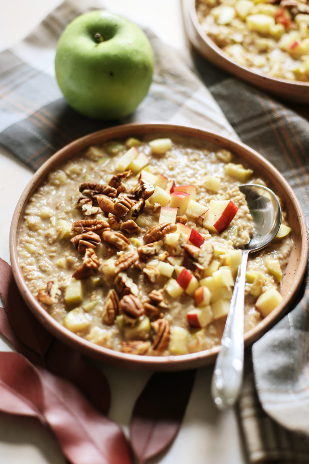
Prompt: quick q: the green apple farther from cam than the green-skinned apple cube @ (x=268, y=301)? Answer yes or no.
Response: yes

Prompt: Say whether the chopped pecan @ (x=97, y=190) is located less than 310 millimeters from the camera that shot this. Answer yes or no.
Response: no

Prompt: Is it the spot at pixel (x=111, y=269) or the spot at pixel (x=245, y=4) that's closer to the camera?
Response: the spot at pixel (x=111, y=269)

Prompt: Guess how far the silver spoon is from the lens.
Response: 365 millimeters

Prompt: Guess how far the chopped apple piece @ (x=219, y=215) is from the lens.
Response: 409 millimeters

